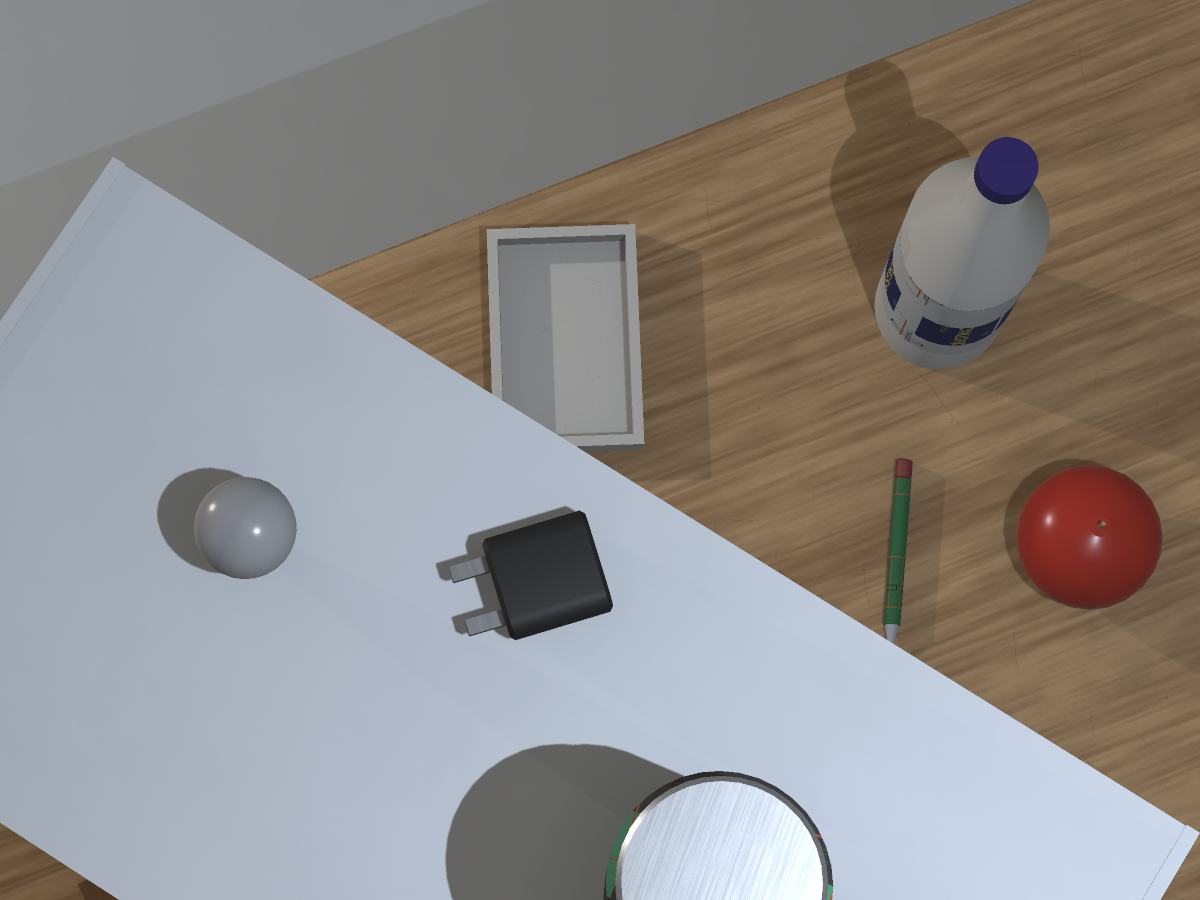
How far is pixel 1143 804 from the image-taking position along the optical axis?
1202 mm

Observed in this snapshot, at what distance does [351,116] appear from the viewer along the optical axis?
2.768m

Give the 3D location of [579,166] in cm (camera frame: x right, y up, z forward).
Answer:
(-1.8, 25.5, 276.1)

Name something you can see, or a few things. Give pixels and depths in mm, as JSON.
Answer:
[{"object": "ball", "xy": [245, 528], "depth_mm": 1180}, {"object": "charger", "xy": [540, 577], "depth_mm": 1199}]

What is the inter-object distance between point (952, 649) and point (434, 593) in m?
0.629

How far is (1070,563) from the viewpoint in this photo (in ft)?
5.646

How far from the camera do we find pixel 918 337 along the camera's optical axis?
5.748 feet

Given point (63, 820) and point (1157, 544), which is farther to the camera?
point (1157, 544)

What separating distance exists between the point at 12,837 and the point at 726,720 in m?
0.682

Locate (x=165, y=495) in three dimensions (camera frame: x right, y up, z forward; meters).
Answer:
(-0.173, -0.018, 1.222)

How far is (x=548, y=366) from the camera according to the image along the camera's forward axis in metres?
1.808

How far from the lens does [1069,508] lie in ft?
5.655

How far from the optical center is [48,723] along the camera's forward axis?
47.44 inches

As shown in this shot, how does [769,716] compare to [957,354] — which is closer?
[769,716]

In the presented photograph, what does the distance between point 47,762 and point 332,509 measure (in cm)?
14.9

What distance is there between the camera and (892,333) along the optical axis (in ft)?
5.865

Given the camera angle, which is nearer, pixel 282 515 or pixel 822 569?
pixel 282 515

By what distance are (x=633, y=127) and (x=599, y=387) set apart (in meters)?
0.996
